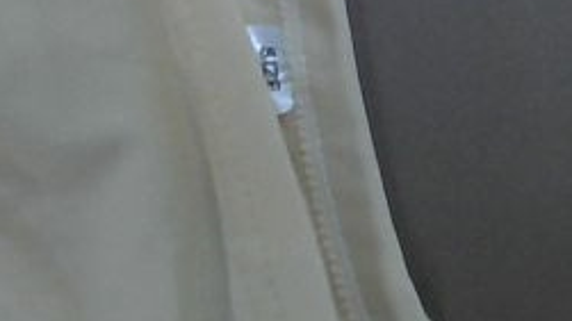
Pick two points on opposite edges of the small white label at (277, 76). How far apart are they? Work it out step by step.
Physical span ≈ 2.0 cm
Edge pixels: (262, 26), (288, 109)
Apparent span = √((288 − 262)² + (109 − 26)²) = 87 px
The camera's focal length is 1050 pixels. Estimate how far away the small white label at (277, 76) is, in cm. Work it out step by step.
Depth = focal length × physical span / apparent span = 1050 × 2.0 / 87 = 24.1 cm
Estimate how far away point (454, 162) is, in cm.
23.9
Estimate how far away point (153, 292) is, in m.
0.23
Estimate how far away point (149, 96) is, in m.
0.23
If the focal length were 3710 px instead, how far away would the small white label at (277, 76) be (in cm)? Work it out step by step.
Depth = focal length × physical span / apparent span = 3710 × 2.0 / 87 = 85.3 cm
